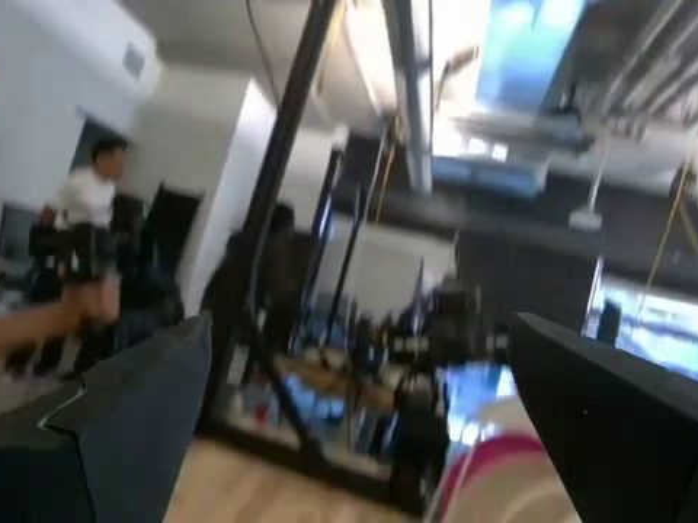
[request] Which object, the surface at (665,202) or the surface at (482,353), has more distance to the camera? Reply in plain English.
[reply] The surface at (665,202) is farther.
[request] Straight-line distance, the surface at (141,122) to the surface at (482,353)? I need it in feet. Reply in plain English.
[reply] About 15.8 feet.
[request] How far away from the viewer does the surface at (541,464) sit? I need it in feet. Reply in plain English.
[reply] Its depth is about 1.6 feet.
[request] Determine the distance from the surface at (541,464) to the surface at (665,202). I need it in feet. Reply in plain English.
[reply] Approximately 15.4 feet.
[request] What depth does the camera see the surface at (141,122) at? I need it in feet. Reply in plain English.
[reply] Estimated at 15.1 feet.
[request] Distance between the surface at (534,494) and the surface at (524,54) please
I need it in feet. Reply in plain English.
[reply] Roughly 10.5 feet in a straight line.
[request] I'm trying to tell which is farther from the camera, the surface at (534,494) or the surface at (105,38). Reply in plain English.
[reply] I think the surface at (105,38).
[request] What's the depth to the surface at (524,54)? I need it in feet. Reply in plain English.
[reply] It's roughly 10.1 feet from the lens.
